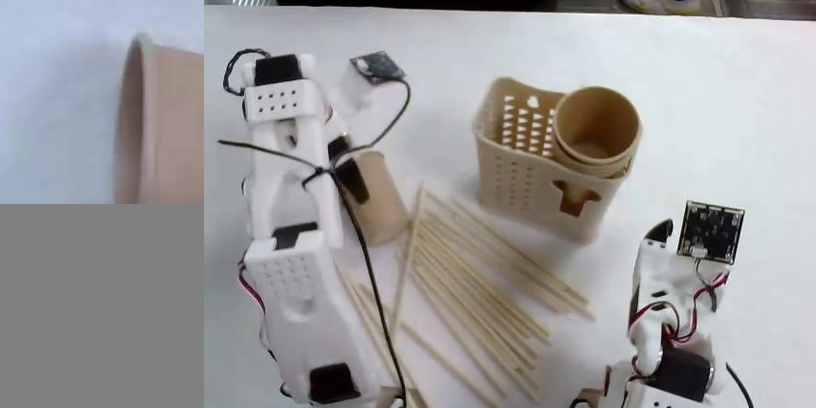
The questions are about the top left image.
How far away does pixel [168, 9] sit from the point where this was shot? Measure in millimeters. 149 mm.
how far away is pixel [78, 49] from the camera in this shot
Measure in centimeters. 15.5 cm.
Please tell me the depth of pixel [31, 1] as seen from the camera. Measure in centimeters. 15.1 cm.
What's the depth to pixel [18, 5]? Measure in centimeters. 15.1 cm.
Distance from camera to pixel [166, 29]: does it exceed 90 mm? Yes.
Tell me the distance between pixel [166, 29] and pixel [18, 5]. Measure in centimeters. 5.0 cm.
